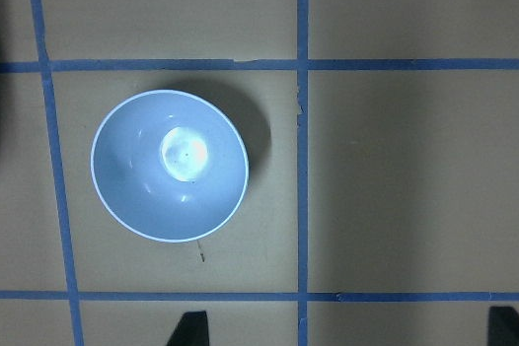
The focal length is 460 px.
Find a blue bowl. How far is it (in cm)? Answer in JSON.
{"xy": [170, 157], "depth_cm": 44.5}
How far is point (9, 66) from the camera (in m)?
0.43
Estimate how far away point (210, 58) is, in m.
0.42
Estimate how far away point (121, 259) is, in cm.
47.2
